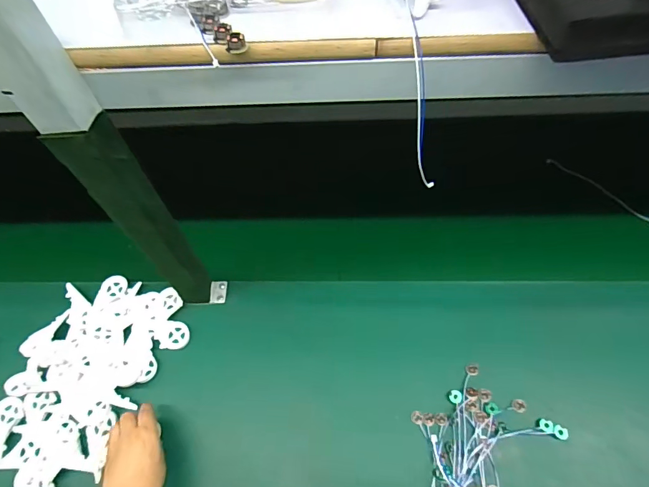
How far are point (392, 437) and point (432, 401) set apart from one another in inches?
3.10

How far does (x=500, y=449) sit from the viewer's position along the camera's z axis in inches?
22.21

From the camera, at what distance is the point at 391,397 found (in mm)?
602

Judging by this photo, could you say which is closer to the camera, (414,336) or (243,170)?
(414,336)

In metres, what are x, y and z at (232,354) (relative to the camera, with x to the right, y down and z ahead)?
(-0.156, 0.187, 0.647)

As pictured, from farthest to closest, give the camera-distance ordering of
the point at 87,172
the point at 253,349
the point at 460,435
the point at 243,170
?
the point at 243,170 > the point at 253,349 > the point at 460,435 > the point at 87,172

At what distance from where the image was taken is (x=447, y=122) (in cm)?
92.1

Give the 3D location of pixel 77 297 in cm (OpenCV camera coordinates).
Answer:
(-44.0, 9.6, 66.8)

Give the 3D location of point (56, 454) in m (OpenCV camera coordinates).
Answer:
(-0.395, 0.310, 0.551)

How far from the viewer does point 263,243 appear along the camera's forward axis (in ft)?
2.807

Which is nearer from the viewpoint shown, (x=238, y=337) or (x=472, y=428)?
(x=472, y=428)

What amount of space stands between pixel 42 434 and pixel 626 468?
0.834 m

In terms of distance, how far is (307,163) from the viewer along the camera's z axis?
34.15 inches

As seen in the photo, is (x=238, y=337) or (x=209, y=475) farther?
(x=238, y=337)

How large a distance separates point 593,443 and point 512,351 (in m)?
0.151

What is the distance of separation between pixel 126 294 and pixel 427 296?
0.523 metres

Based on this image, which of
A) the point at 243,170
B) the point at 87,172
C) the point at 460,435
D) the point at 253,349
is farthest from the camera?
the point at 243,170

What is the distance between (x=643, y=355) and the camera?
625 mm

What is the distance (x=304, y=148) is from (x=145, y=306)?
457mm

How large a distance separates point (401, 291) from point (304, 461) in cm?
29.7

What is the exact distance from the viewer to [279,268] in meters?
0.882

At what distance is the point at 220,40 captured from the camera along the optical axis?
301 millimetres

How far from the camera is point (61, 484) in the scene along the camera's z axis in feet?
1.765
